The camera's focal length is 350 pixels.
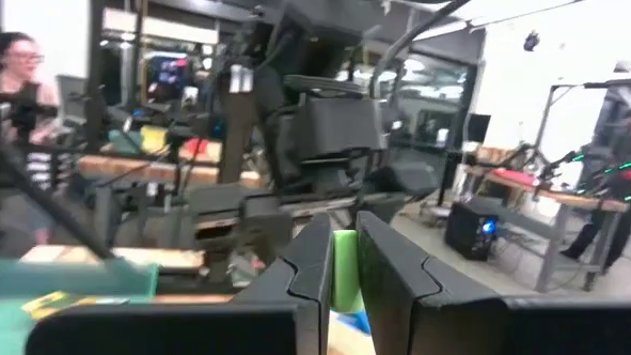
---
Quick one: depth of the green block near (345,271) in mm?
97
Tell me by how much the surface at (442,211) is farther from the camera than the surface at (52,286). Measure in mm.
3802
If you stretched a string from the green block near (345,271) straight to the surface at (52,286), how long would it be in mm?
645
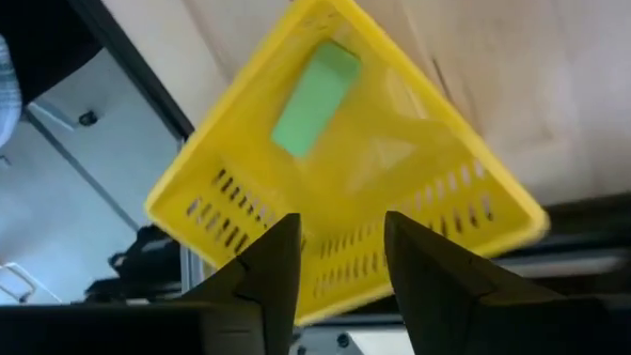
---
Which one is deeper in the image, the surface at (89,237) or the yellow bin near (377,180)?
surface at (89,237)
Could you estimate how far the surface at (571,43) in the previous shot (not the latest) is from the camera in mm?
4068
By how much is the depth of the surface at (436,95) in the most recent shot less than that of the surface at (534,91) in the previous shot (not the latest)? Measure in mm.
4247
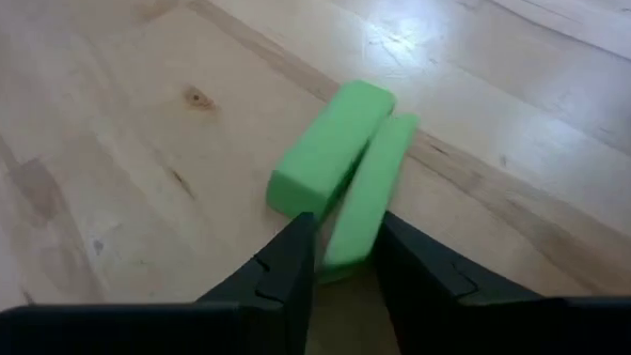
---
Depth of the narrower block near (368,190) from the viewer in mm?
92
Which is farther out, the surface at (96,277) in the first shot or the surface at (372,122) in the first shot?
surface at (96,277) in the first shot
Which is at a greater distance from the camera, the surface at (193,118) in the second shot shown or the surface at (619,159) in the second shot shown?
surface at (193,118) in the second shot shown
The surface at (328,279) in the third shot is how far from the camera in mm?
87
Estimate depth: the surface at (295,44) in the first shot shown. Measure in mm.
233
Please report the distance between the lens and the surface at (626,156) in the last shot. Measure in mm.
113
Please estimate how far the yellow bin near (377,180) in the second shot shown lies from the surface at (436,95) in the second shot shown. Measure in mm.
95
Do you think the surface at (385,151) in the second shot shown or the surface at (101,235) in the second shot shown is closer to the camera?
surface at (385,151) in the second shot shown
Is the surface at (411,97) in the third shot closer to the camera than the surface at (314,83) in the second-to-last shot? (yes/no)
yes
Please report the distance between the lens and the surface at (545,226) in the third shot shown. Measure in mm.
101
